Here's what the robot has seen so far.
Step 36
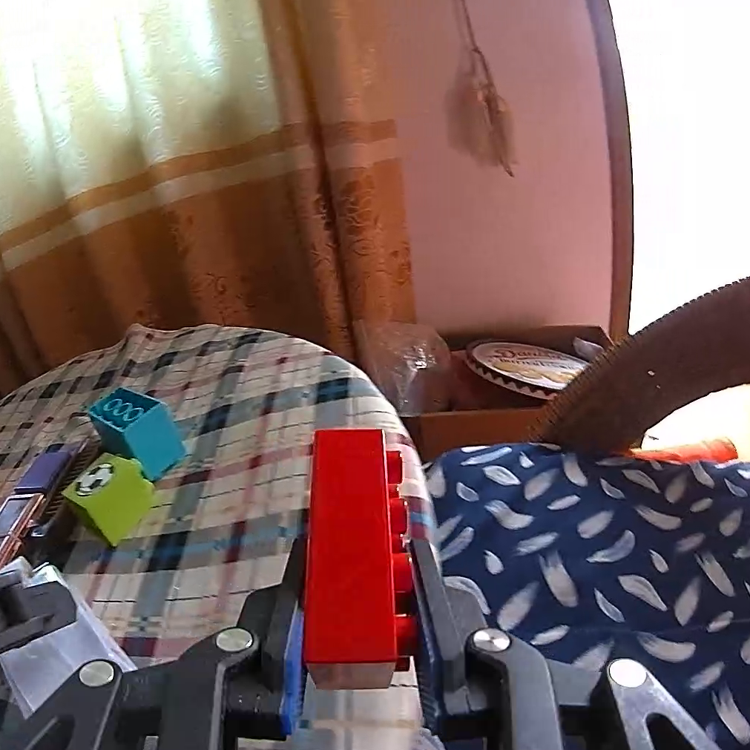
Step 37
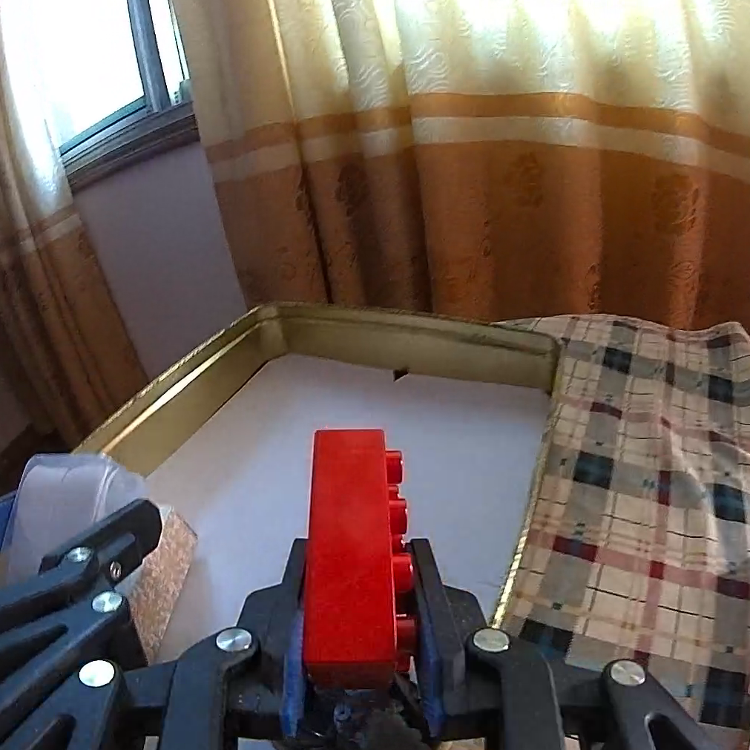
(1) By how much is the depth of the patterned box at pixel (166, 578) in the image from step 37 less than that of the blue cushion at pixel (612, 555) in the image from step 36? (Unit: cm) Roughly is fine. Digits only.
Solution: 6
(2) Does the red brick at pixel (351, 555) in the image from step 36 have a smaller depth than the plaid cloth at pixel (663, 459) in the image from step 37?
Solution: yes
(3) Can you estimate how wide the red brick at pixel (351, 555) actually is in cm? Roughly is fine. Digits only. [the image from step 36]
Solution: 2
